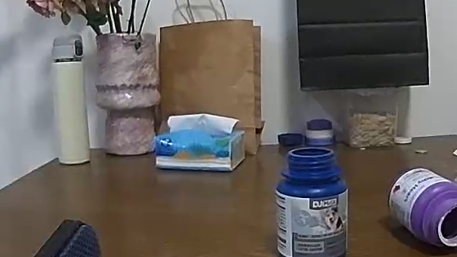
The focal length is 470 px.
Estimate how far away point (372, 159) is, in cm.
80.2
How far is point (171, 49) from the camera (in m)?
0.927
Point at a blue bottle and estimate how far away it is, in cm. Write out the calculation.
Position in the image: (312, 193)
Endpoints: (276, 207), (347, 207)
Span in the image = 347 - 276 = 71 px
True span: about 6.0 cm
Depth = focal length * true span / span in the image = 470 * 6.0 / 71 = 39.7 cm
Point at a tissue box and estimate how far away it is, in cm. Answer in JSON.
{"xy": [223, 155], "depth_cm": 73.4}
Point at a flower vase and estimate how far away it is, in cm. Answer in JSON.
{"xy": [128, 60], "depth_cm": 84.0}
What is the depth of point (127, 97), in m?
0.846
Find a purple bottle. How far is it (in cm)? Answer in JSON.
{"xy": [438, 213], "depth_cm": 38.8}
